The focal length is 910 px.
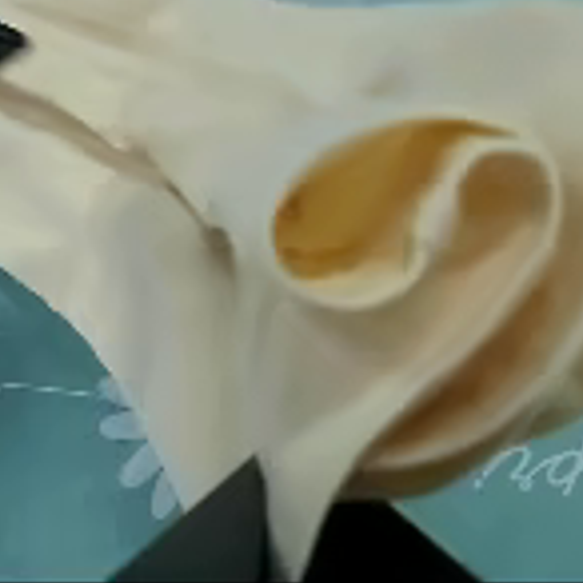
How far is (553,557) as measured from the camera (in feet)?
1.275

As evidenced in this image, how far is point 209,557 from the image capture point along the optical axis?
0.451 feet

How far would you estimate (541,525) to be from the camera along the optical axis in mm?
391

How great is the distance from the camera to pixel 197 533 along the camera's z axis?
147mm

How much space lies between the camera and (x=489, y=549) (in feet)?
1.308

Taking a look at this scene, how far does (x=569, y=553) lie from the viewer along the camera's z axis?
0.387 meters
